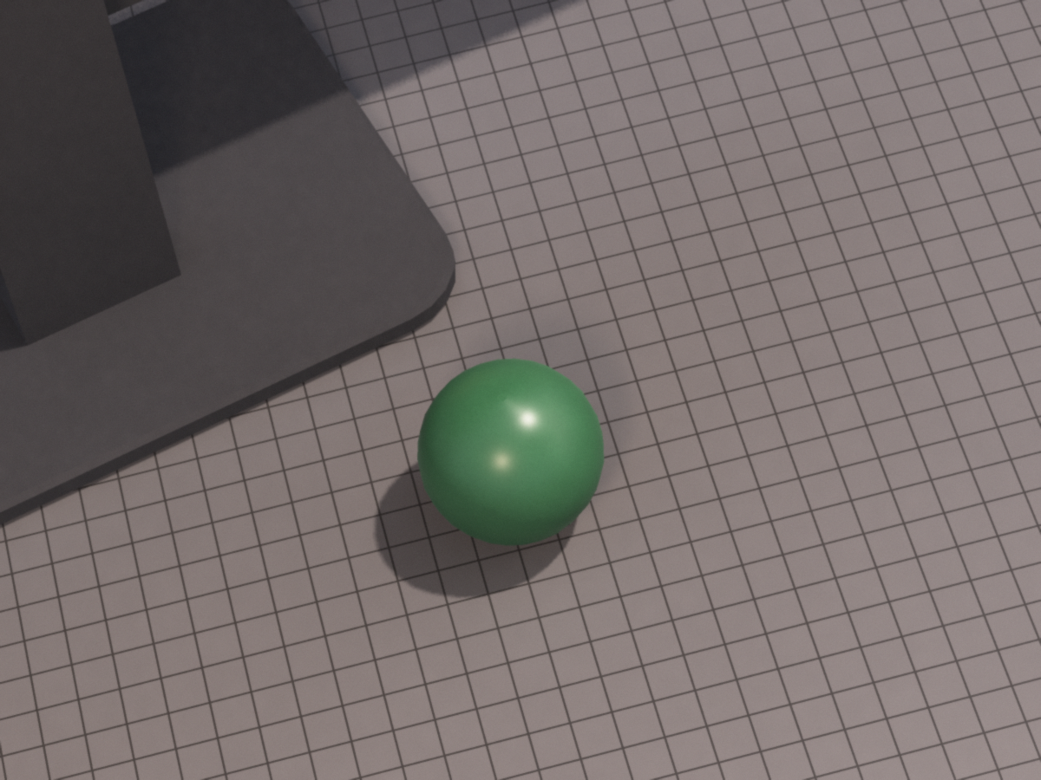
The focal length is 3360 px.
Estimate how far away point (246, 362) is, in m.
1.074
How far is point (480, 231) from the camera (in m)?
1.109
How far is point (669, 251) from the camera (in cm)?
109.7
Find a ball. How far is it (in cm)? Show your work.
Pixel: (510, 451)
Endpoints: (445, 386), (576, 517)
Size in the image = √((576 − 445)² + (517 − 386)²) = 185 px
True size ≈ 5.6 cm
Distance from the camera = focal length × true size ÷ size in the image = 3360 × 5.6 ÷ 185 = 101.7 cm
